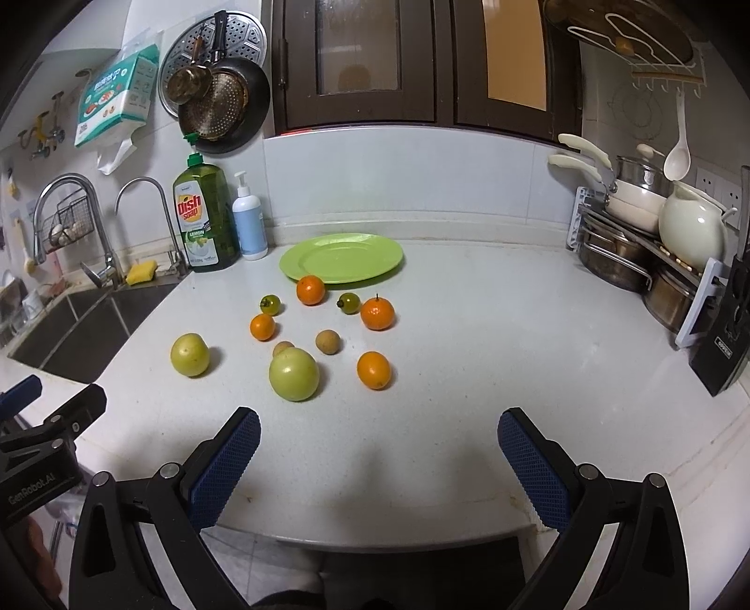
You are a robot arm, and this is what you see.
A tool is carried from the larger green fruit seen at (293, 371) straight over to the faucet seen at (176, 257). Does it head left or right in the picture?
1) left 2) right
1
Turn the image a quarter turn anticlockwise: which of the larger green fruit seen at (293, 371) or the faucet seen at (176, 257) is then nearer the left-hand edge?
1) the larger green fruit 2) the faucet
2
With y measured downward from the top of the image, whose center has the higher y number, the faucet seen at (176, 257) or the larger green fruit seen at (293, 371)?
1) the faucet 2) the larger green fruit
2
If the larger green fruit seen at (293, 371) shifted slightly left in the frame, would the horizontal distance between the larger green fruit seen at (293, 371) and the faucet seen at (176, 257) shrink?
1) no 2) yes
2
